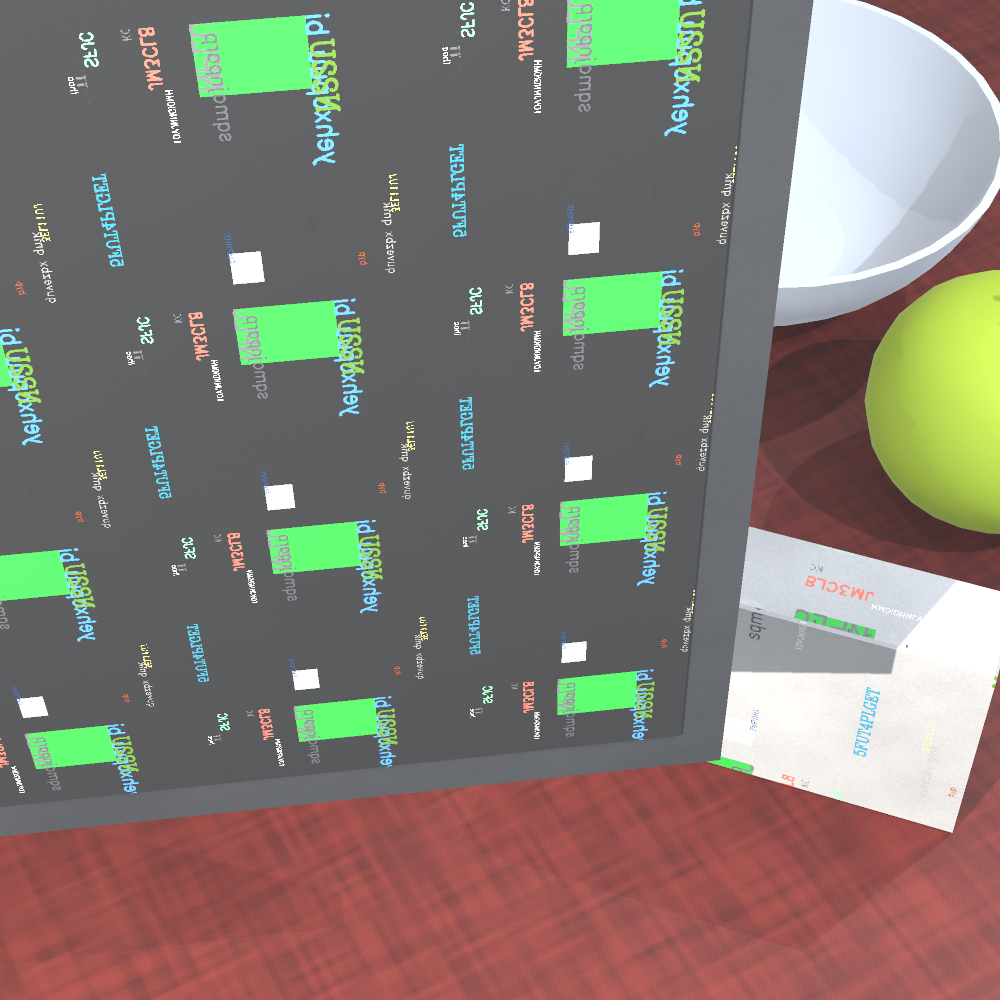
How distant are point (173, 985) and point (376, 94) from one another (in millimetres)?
291

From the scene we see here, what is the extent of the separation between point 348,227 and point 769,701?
253 millimetres

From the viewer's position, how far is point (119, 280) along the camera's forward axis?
0.956ft

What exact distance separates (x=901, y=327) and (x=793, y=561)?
0.355 ft

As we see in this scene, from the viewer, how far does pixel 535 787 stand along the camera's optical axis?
53.1 centimetres

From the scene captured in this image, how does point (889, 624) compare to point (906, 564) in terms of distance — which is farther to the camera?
point (906, 564)

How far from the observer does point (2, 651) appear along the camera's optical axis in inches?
13.84

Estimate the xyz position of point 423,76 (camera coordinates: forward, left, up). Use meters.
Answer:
(0.271, 0.011, 0.059)

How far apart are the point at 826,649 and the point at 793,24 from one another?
238mm

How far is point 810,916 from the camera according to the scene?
50.3cm

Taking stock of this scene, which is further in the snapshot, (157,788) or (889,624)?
(889,624)

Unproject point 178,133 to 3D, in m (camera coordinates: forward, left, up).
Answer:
(0.273, 0.045, 0.051)

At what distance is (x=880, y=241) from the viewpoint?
2.202ft

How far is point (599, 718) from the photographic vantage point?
0.388 metres

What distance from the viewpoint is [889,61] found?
0.688 meters

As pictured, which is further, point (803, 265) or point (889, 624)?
point (803, 265)

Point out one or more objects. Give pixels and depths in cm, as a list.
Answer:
- box [859,678]: 48.7 cm

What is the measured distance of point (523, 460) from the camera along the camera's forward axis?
33.1 centimetres
